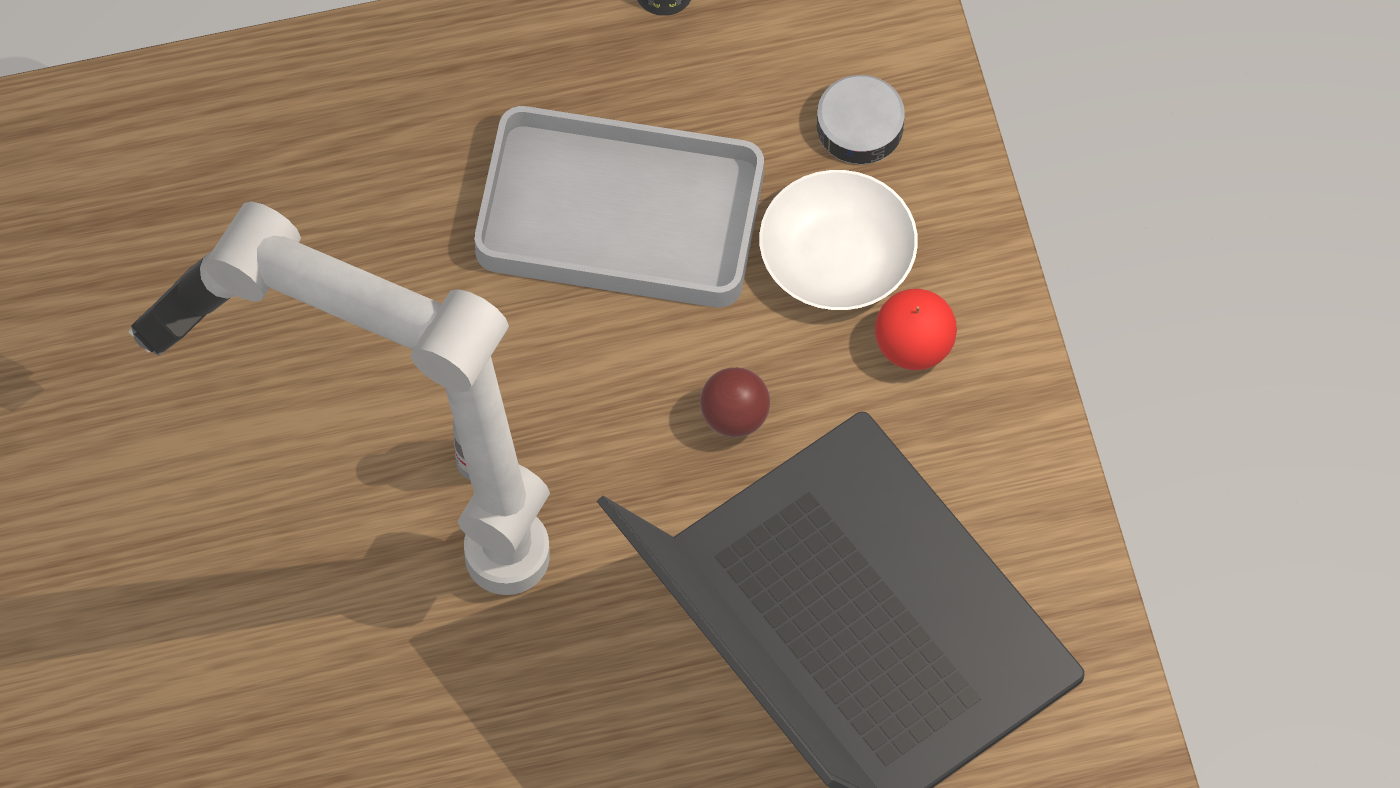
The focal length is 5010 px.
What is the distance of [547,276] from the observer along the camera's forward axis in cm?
482.2

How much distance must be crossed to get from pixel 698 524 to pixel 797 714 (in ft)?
0.907

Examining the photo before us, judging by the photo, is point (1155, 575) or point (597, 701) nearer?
point (597, 701)

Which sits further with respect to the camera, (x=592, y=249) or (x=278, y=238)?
(x=592, y=249)

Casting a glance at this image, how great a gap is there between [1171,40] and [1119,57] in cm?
6.8

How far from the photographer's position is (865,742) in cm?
460.9

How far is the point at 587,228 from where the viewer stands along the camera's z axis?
485.2 cm

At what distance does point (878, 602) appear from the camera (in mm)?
4671

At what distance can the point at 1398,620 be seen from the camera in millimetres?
5713

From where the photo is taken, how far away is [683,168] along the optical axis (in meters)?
4.881

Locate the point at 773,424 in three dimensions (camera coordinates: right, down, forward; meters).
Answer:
(0.070, 0.029, 4.764)

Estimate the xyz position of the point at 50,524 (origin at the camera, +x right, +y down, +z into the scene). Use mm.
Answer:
(-612, 123, 4714)

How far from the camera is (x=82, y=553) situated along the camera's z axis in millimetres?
4701

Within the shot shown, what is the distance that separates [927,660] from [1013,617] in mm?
92

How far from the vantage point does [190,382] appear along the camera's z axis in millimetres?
4780

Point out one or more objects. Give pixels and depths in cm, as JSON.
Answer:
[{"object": "can", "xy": [860, 119], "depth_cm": 487.0}, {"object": "tray", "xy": [619, 206], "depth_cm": 486.2}]

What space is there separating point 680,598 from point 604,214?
539mm

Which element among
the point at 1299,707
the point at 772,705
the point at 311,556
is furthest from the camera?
the point at 1299,707
